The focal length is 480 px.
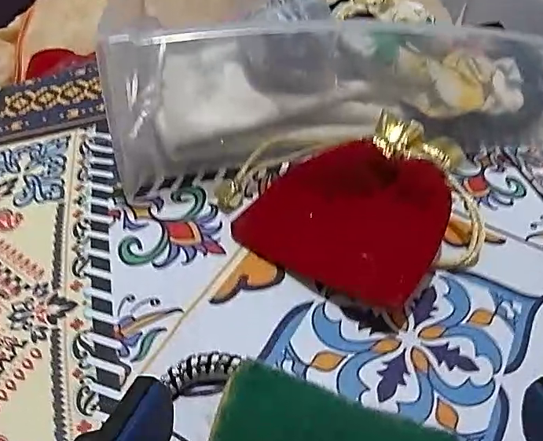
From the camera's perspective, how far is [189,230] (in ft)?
0.65

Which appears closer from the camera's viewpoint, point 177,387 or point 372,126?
point 177,387

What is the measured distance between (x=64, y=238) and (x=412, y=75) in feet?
0.54

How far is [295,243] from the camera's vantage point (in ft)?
0.60

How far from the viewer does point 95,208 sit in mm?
207

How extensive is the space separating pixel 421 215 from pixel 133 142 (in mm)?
120

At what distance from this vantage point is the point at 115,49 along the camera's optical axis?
161 mm

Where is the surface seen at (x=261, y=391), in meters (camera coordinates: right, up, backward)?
(-0.003, -0.040, -0.109)

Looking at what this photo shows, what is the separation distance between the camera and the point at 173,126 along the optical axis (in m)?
0.20

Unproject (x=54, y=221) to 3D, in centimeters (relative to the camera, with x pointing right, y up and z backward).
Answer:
(-9.8, 0.1, -20.1)

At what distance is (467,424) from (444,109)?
14.5cm

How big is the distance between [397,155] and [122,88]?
11.4 centimetres

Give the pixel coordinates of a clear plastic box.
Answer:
(349, 59)

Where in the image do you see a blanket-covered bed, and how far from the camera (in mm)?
(73, 11), 644 mm

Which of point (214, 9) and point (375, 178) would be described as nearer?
point (375, 178)

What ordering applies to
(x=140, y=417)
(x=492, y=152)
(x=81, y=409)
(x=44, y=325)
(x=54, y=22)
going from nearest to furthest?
(x=140, y=417) → (x=81, y=409) → (x=44, y=325) → (x=492, y=152) → (x=54, y=22)

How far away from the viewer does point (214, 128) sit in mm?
202

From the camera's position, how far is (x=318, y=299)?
17.5 centimetres

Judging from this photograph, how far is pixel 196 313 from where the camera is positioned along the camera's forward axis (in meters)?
0.17
